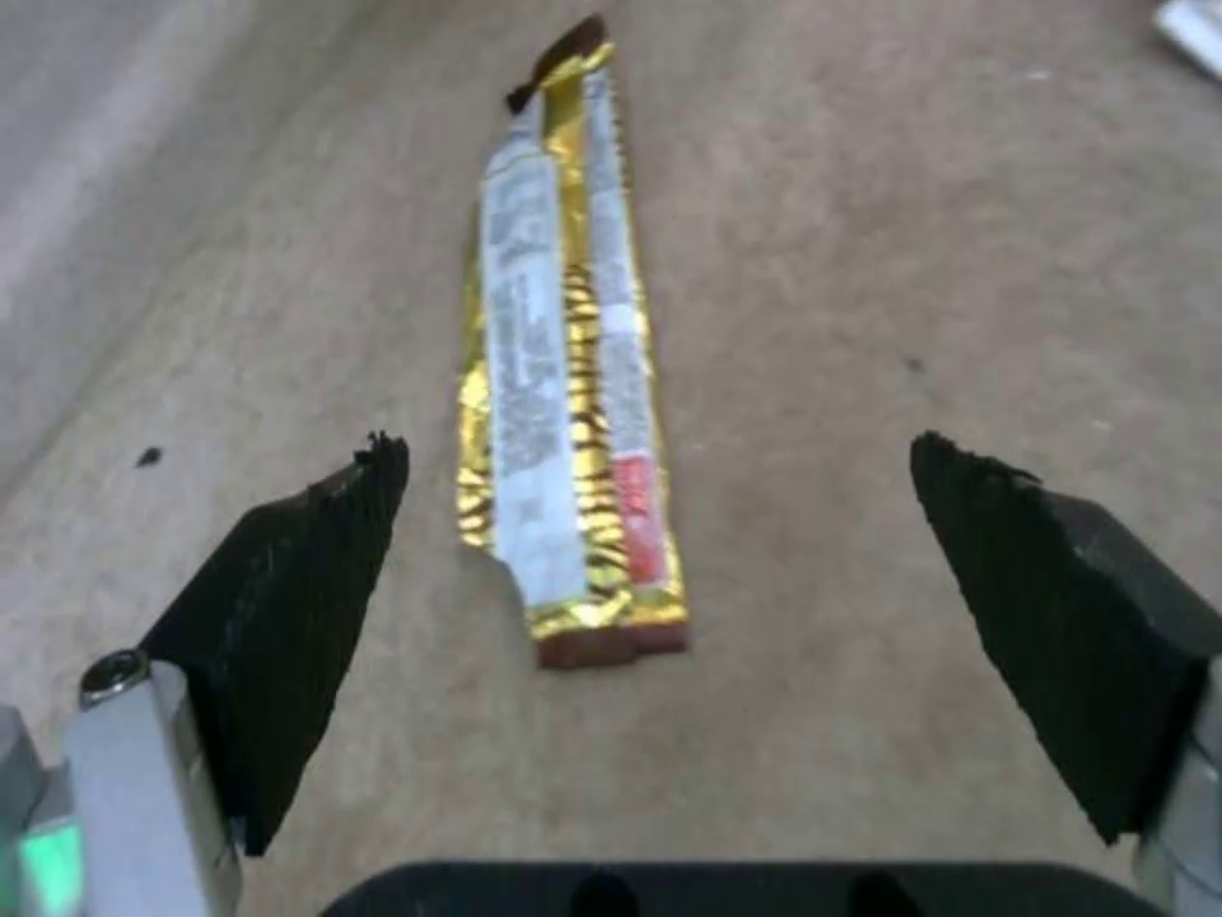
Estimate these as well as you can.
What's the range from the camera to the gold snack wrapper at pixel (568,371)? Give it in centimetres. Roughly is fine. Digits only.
23

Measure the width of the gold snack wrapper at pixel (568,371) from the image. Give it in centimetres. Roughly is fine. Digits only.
7

